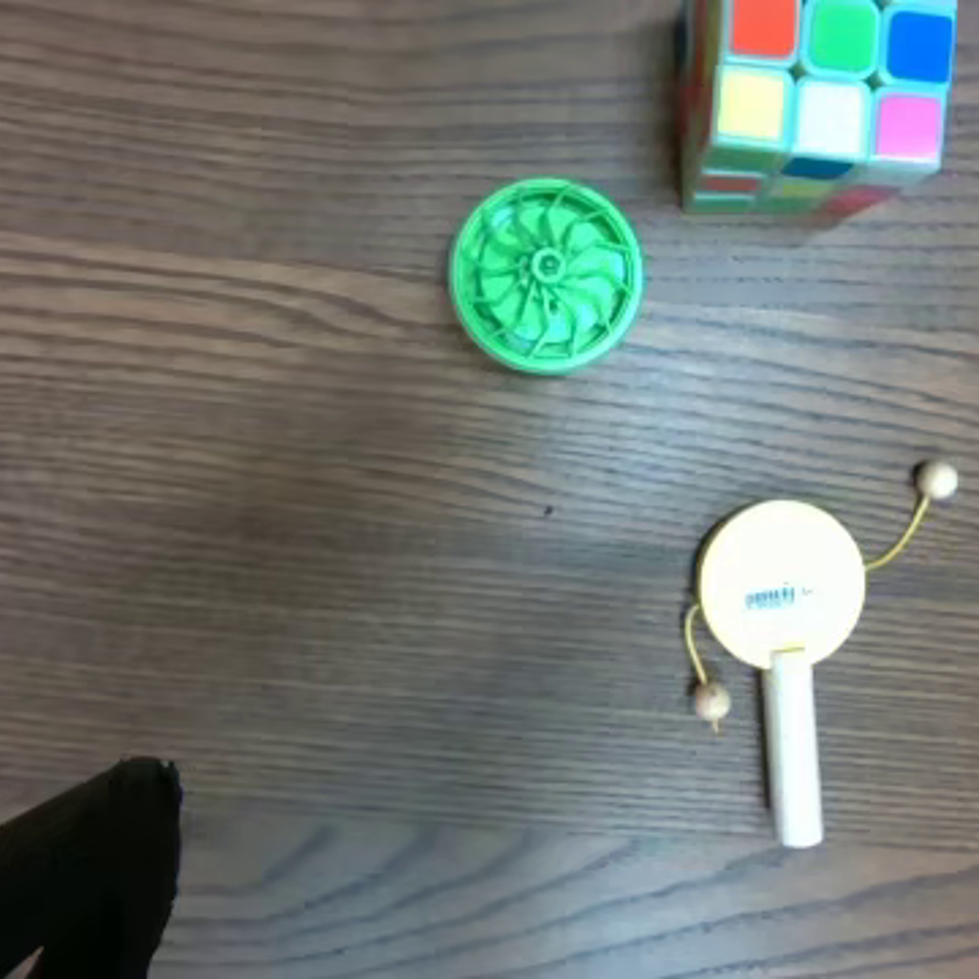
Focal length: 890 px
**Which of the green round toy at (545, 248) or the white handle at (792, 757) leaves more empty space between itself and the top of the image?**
the white handle

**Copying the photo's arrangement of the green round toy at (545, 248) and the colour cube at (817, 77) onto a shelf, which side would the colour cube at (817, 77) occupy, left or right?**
right

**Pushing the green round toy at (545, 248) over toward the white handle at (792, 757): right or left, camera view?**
right

